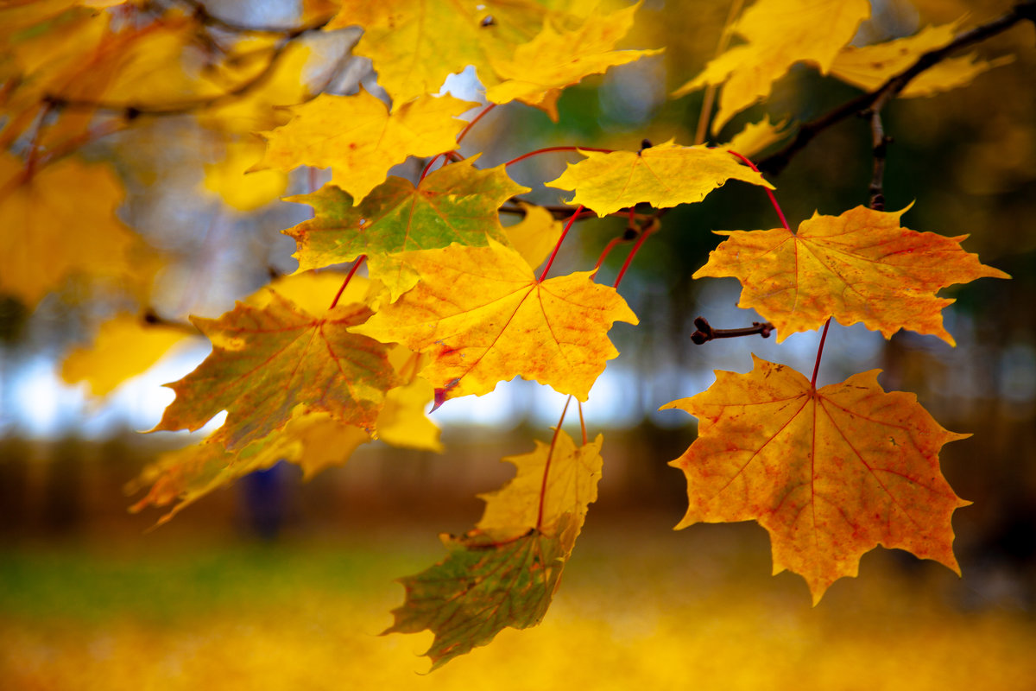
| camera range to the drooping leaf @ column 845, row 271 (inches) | 12.1 |
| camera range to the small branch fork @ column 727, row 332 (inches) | 13.0 |
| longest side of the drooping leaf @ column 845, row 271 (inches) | 4.8 |
